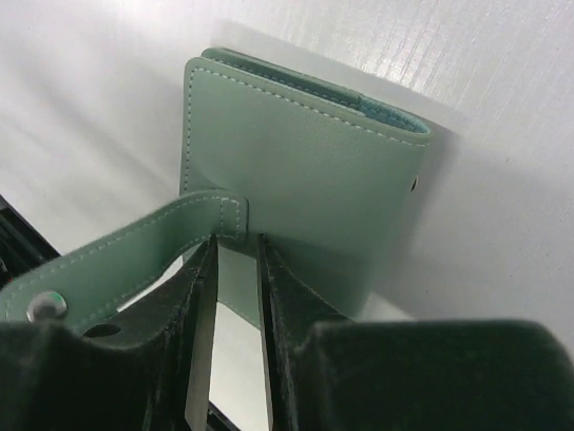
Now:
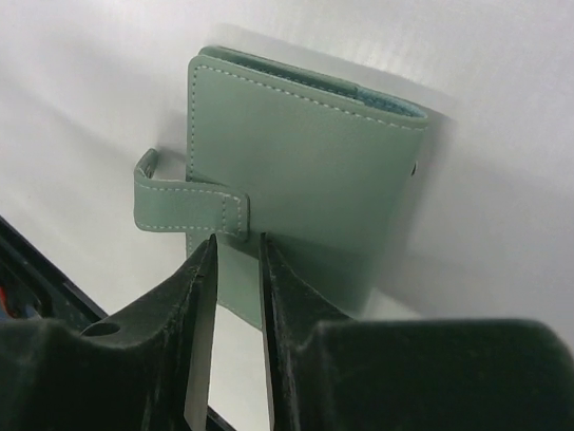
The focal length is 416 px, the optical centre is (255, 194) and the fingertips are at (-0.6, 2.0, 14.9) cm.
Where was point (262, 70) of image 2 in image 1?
[263, 75]
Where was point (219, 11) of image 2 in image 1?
[225, 12]
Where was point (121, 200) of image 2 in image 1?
[130, 200]
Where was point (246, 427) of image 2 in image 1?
[248, 426]
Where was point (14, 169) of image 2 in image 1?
[29, 167]
